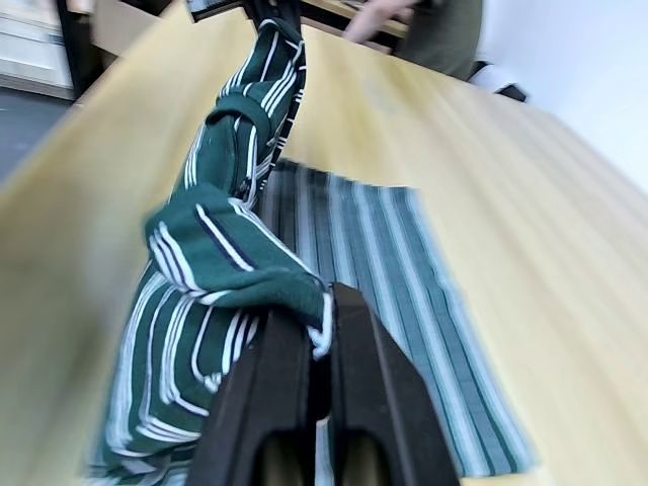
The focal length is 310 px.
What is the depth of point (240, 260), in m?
0.084
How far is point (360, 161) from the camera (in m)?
0.415
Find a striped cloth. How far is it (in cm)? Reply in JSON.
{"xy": [358, 233], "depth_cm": 31.6}
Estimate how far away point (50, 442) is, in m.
0.148
